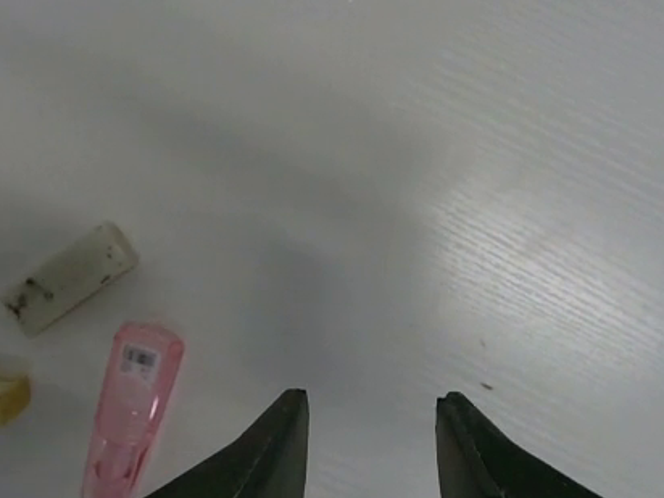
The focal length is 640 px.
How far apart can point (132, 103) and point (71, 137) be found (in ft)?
0.093

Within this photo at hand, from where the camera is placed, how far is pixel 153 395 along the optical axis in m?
0.262

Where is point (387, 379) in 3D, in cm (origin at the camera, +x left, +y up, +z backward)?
(-2.3, -5.4, -25.7)

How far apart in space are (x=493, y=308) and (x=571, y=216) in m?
0.047

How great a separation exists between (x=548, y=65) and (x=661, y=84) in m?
0.044

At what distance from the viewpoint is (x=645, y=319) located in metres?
0.246

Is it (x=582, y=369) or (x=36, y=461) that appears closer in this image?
(x=582, y=369)

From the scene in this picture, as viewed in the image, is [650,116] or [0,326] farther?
[0,326]

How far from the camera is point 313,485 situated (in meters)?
0.263

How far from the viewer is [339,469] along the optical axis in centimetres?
26.2

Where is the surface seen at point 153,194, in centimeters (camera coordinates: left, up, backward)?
(7.0, 2.1, -26.2)

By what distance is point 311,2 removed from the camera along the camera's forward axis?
0.827ft

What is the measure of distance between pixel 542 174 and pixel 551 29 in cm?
5.5

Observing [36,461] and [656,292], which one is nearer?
[656,292]

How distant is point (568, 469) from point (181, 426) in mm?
164

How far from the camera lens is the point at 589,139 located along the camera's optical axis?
9.63 inches

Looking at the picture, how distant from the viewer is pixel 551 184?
24.7 cm

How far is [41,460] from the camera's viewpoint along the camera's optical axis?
0.899ft

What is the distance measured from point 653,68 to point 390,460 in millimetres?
188

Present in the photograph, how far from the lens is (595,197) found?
24.6 centimetres

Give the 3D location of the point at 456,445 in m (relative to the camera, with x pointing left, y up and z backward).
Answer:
(-0.021, -0.034, -0.105)
